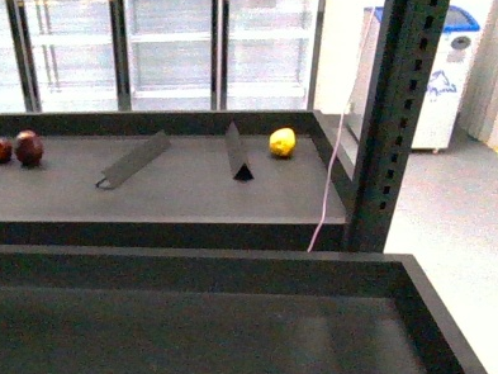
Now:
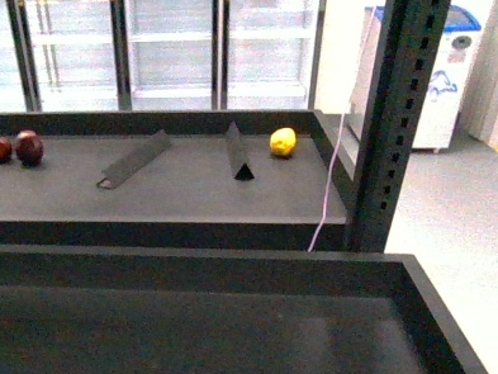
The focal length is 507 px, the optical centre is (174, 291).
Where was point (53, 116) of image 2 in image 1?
[53, 116]
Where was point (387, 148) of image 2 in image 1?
[386, 149]
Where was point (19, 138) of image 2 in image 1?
[19, 139]
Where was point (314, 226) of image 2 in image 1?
[314, 226]
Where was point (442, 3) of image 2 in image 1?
[441, 3]
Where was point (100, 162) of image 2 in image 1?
[100, 163]
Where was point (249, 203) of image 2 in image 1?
[248, 203]
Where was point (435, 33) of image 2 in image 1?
[434, 34]
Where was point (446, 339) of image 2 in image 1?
[445, 338]
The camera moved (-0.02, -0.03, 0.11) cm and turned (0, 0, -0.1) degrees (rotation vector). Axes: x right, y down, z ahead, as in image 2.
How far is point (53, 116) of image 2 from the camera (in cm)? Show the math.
Match in image 1: (53, 116)
Lens distortion: small
Without the rotation = (53, 116) rotated by (0, 0, 0.1) degrees = (53, 116)
Disparity in x = 53 - 53 = 0 px, too small to triangulate
Estimated depth ~ 152.0 cm
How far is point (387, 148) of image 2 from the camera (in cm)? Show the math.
Match in image 1: (386, 149)
Lens distortion: small
Without the rotation = (386, 149) rotated by (0, 0, 0.1) degrees = (386, 149)
Disparity in x = 386 - 387 = -1 px, too small to triangulate
Estimated depth ~ 69.7 cm
